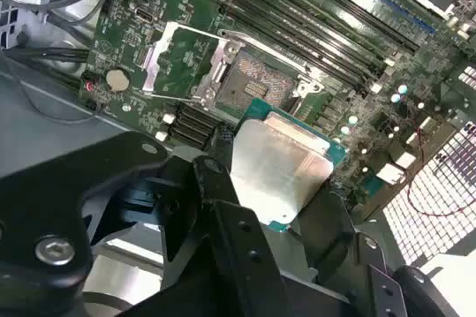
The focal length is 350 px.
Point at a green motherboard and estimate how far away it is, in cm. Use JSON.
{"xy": [352, 56], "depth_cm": 29.7}
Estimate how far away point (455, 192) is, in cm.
27.4
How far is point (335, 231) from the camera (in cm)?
12.9
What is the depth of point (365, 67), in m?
0.300
